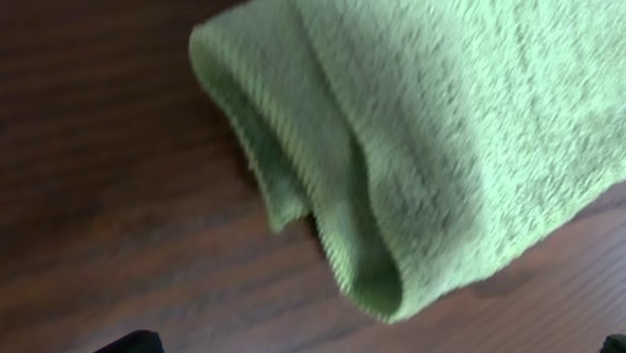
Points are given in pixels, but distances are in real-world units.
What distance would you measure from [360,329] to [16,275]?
3.95 inches

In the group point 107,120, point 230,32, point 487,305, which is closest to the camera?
point 230,32

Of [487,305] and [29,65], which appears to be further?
[487,305]

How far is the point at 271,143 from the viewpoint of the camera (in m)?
0.128

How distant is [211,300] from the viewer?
5.70 inches

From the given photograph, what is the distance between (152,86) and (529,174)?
0.119 metres

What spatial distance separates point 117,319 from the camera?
13.7 centimetres

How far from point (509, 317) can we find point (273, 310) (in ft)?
0.318

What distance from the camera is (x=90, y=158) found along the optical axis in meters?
0.136

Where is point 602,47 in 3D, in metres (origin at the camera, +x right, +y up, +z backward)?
(0.099, 0.045, -0.150)

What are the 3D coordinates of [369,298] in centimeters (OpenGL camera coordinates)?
(1.6, -3.5, -13.3)

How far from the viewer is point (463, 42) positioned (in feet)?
0.432

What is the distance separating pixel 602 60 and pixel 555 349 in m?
0.120

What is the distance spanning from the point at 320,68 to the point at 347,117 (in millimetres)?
14

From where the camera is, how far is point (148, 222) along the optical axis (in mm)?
140

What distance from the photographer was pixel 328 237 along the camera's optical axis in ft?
0.435

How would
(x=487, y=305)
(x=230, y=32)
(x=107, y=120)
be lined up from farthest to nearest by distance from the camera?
(x=487, y=305) > (x=107, y=120) > (x=230, y=32)

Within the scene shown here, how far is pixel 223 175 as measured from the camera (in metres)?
0.147

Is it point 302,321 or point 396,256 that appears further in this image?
point 302,321

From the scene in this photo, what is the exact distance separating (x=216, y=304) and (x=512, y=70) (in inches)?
4.58

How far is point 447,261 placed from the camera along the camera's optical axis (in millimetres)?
123

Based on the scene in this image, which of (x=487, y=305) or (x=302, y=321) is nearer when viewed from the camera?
(x=302, y=321)

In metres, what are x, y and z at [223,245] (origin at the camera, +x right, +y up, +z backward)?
(-0.026, -0.021, -0.146)
